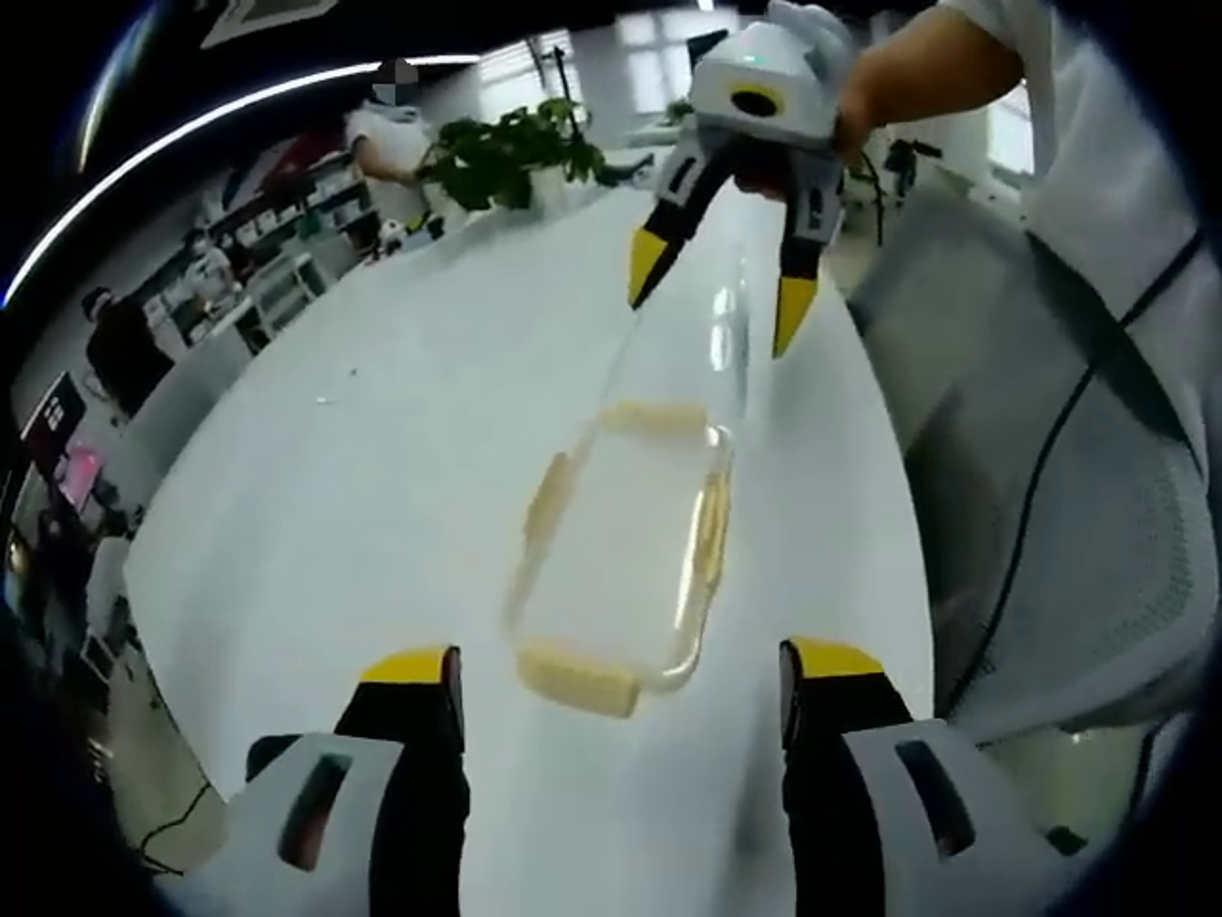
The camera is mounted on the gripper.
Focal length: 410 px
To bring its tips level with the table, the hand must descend 8.3 cm.
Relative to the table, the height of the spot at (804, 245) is 13.1 cm.
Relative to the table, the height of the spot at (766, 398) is 0.0 cm.
